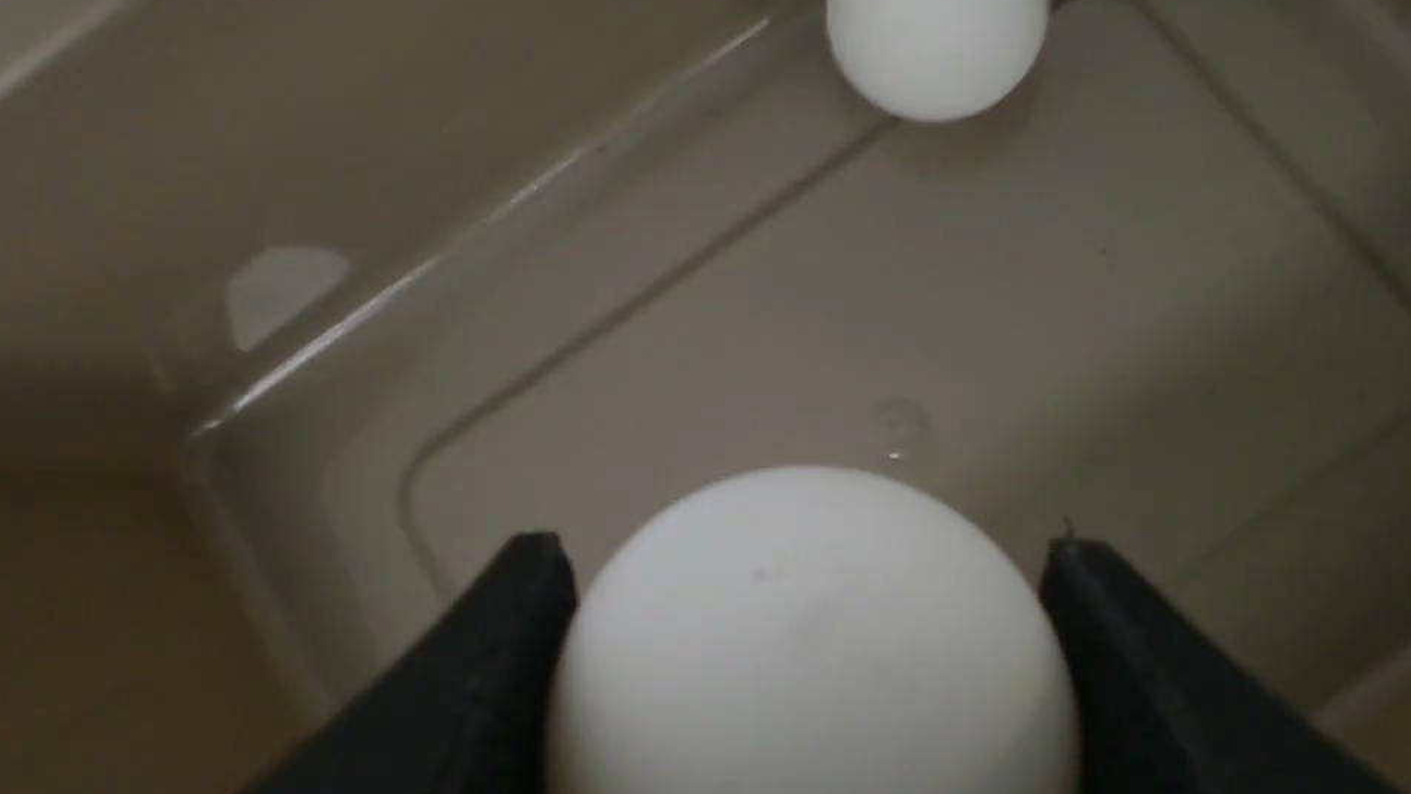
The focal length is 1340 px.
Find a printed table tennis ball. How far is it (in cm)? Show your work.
Pixel: (814, 677)
Opposite edges: (564, 645), (1058, 645)
Size in pixels = 1058 - 564 = 494 px
True size ≈ 3.6 cm
Distance = focal length * true size / size in pixels = 1340 * 3.6 / 494 = 9.8 cm
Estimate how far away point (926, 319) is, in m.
0.252
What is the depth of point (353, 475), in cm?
25.9
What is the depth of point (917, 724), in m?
0.090
